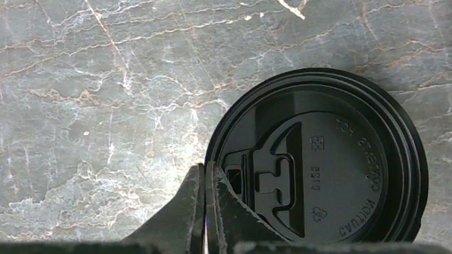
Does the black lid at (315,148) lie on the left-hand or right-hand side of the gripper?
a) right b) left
a
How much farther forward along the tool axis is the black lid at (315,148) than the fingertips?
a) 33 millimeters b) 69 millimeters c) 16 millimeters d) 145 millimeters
c
